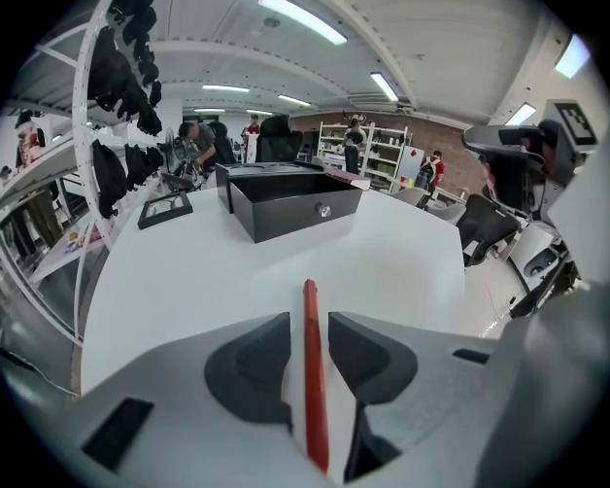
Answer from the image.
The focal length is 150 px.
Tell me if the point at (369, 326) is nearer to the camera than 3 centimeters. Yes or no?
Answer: no
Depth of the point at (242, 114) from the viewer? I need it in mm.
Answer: about 3732 millimeters
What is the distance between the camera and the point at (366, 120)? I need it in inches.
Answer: about 134.1 inches
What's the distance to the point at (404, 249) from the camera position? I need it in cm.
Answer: about 22.1 centimeters
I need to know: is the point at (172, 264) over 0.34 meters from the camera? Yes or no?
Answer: no
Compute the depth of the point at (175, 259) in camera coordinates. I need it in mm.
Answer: about 148 millimeters
